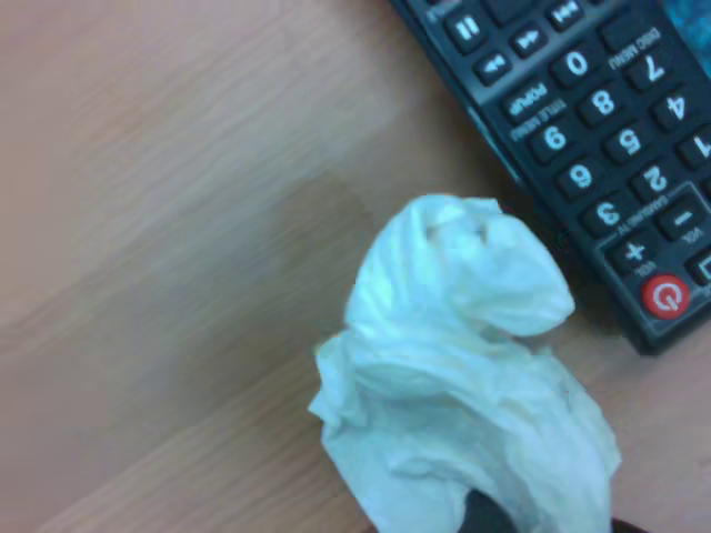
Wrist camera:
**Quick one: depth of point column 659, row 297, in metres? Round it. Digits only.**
0.15

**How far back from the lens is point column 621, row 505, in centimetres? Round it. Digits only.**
18

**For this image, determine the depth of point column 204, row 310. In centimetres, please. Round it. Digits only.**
18

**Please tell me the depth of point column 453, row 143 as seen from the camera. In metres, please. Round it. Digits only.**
0.18

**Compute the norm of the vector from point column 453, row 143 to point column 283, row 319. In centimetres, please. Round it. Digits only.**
7

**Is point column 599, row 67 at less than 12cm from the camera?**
no

